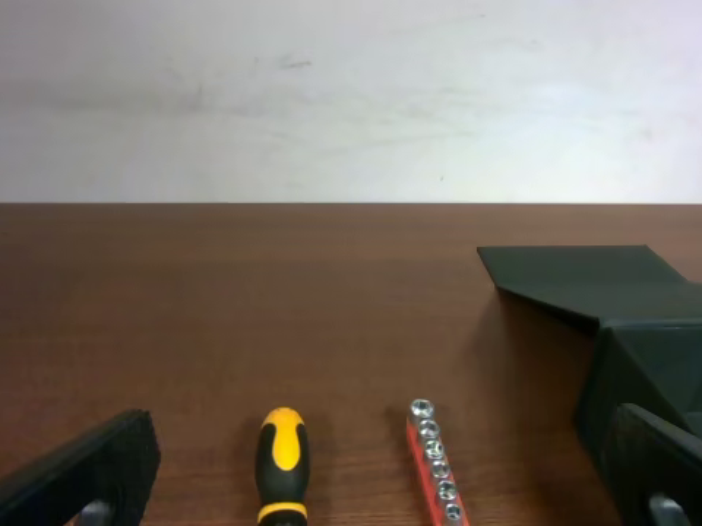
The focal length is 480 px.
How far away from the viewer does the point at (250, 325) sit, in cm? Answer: About 42 centimeters.
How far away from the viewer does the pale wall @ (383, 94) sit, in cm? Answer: About 57 centimeters.
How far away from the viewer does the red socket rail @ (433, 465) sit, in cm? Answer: About 26 centimeters.
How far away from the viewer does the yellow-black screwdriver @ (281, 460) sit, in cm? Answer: About 26 centimeters.
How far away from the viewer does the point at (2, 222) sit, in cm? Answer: About 57 centimeters.
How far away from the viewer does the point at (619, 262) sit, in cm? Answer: About 51 centimeters.
